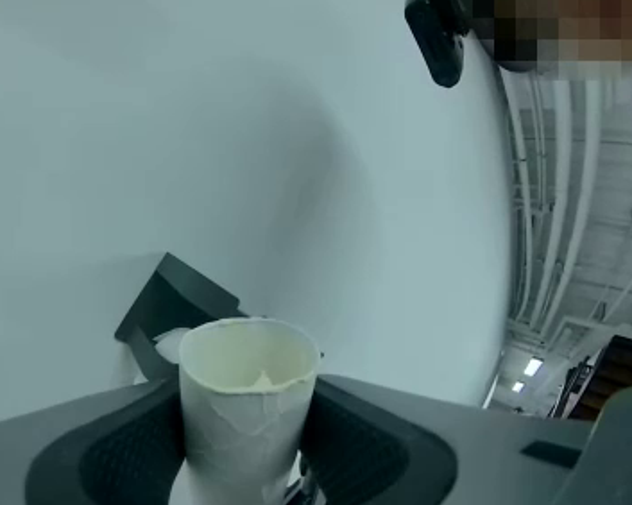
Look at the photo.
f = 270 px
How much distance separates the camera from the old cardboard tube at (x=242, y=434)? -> about 7.4 centimetres
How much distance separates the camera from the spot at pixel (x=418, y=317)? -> about 71.2 centimetres
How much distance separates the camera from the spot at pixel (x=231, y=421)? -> about 7.1 centimetres
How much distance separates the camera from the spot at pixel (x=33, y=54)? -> about 10.5 centimetres
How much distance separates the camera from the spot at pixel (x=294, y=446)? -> about 8.9 centimetres
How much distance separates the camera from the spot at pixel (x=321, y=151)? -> about 35.3 centimetres
